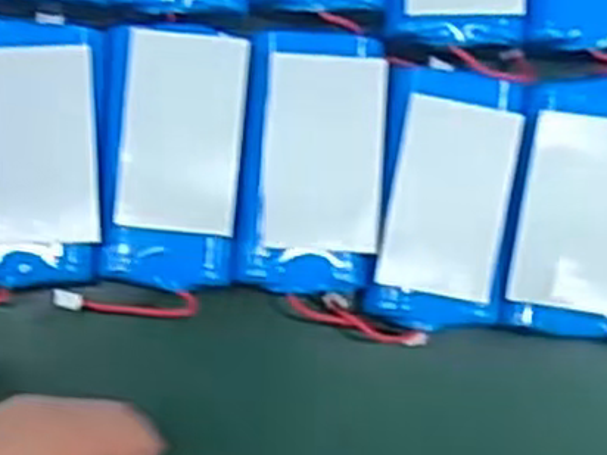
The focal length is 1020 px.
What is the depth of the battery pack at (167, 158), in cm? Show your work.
Edge pixels: (182, 27), (167, 293)
True size ≈ 7.0 cm
Apparent size = √((182 − 167)² + (293 − 27)²) = 266 px
Distance = focal length × true size / apparent size = 1020 × 7.0 / 266 = 26.8 cm
